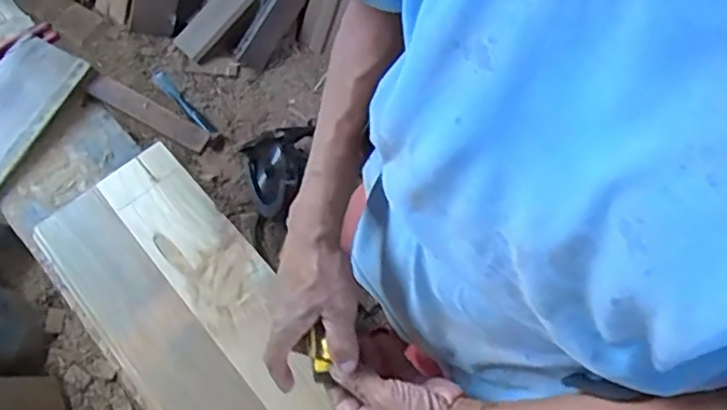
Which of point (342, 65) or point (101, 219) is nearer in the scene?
point (342, 65)

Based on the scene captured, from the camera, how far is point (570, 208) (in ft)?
1.022

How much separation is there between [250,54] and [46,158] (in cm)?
84.1

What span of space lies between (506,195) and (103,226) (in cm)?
52.5

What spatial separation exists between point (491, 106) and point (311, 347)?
1.076 ft

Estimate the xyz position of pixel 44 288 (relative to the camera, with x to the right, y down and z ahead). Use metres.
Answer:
(-0.634, 0.166, 1.175)

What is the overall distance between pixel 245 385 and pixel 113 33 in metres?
1.130

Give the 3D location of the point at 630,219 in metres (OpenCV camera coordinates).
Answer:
(0.114, 0.005, 0.282)

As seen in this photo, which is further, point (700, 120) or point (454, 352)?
point (454, 352)

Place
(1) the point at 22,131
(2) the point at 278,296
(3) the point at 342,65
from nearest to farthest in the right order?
(3) the point at 342,65 < (2) the point at 278,296 < (1) the point at 22,131

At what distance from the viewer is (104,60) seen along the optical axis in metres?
1.439

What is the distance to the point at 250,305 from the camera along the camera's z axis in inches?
27.00

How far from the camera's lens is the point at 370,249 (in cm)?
61.8

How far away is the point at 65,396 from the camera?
1.093m

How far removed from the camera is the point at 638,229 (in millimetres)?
280

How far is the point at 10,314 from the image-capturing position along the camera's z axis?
110.2cm

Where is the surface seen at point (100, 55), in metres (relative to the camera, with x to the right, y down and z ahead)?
(-0.651, -0.369, 1.433)

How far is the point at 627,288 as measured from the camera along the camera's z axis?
31.1 centimetres

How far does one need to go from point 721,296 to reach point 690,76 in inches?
3.62

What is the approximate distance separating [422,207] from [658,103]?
0.188 meters

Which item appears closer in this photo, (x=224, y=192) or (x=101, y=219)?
(x=101, y=219)

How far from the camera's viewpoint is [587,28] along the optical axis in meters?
0.249

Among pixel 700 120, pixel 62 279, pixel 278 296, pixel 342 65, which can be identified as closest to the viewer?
pixel 700 120
